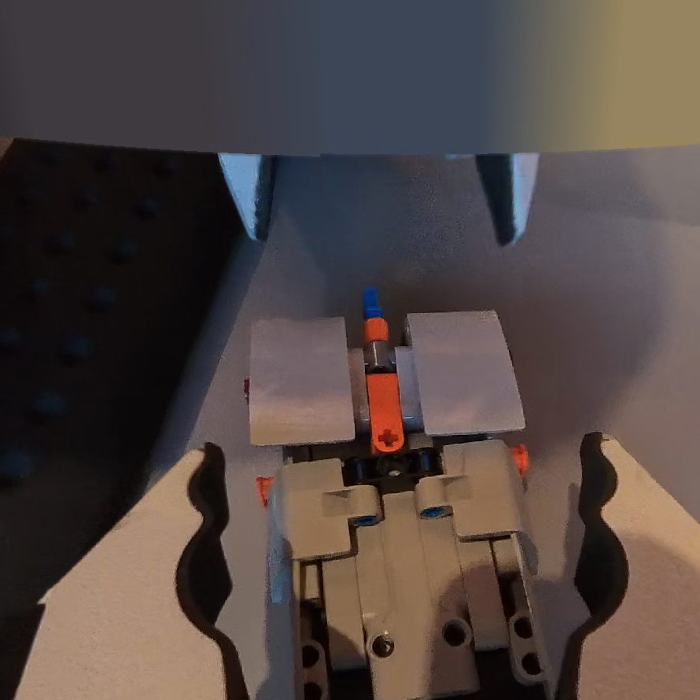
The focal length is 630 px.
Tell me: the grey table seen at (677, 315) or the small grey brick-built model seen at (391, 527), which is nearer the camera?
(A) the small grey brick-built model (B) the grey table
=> A
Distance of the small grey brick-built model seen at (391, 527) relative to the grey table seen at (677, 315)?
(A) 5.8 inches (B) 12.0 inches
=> A
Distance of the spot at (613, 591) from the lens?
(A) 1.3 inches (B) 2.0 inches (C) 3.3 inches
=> C
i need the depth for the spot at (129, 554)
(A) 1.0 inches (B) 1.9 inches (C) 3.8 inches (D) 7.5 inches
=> C
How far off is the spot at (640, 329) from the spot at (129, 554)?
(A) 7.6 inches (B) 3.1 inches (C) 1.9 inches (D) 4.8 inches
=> A
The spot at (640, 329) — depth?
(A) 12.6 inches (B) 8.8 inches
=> B
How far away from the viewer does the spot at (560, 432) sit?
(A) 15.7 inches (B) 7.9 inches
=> B
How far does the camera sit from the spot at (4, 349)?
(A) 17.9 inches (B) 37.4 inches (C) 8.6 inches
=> C
